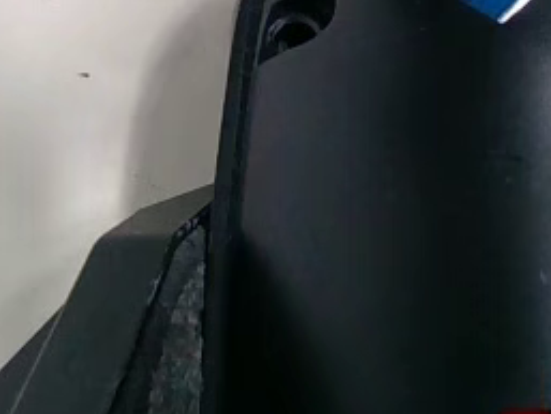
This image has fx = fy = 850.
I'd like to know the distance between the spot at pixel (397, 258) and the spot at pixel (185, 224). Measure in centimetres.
Approximately 2 cm.
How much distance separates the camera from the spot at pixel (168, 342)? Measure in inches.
Approximately 3 in.
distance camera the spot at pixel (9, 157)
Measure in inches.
Approximately 4 in.
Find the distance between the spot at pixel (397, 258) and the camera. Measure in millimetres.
Approximately 82 mm.
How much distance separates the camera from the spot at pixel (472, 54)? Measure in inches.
Approximately 4 in.
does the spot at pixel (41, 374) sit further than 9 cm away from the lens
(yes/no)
No.
